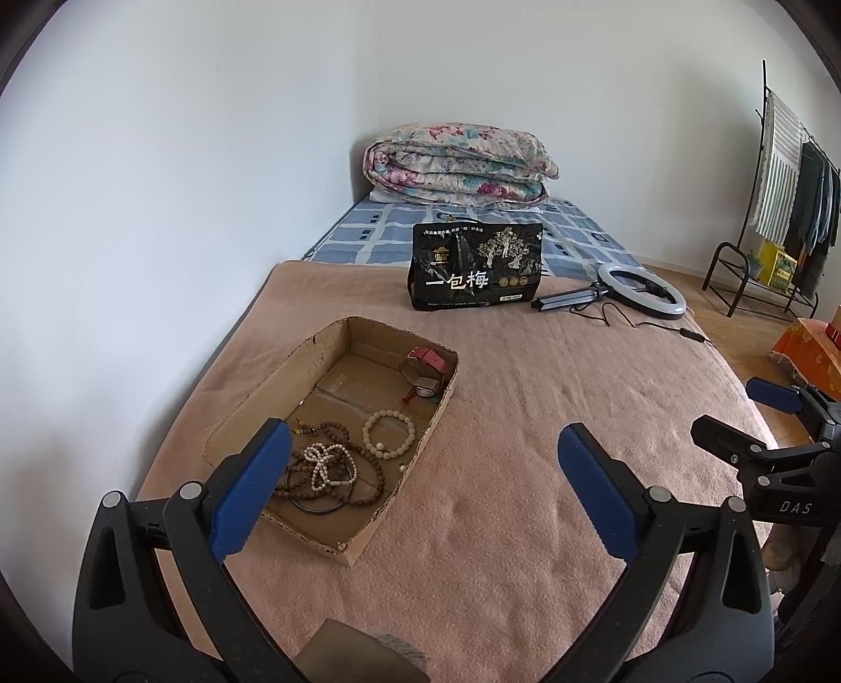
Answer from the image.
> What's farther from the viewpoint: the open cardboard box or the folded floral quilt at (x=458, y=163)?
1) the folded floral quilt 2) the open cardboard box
1) the folded floral quilt
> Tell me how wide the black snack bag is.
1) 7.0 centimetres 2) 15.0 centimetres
2) 15.0 centimetres
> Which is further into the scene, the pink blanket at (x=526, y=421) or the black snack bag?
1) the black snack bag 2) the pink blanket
1) the black snack bag
